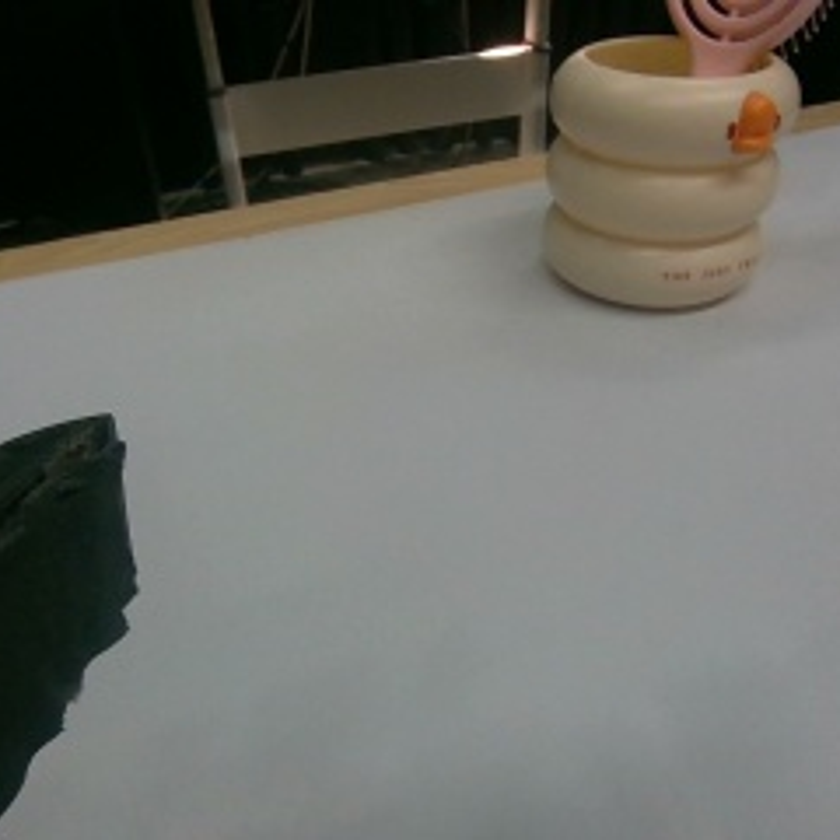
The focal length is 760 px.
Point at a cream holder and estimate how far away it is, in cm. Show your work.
Position in the image: (663, 169)
Opposite edges: (550, 153), (774, 194)
Span in pixels = √((774 − 550)² + (194 − 153)²) = 228 px
Real span ≈ 9.7 cm
Distance = focal length × real span / span in pixels = 760 × 9.7 / 228 = 32.3 cm
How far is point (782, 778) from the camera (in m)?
0.175
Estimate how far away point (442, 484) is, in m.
0.259
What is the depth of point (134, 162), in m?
1.597
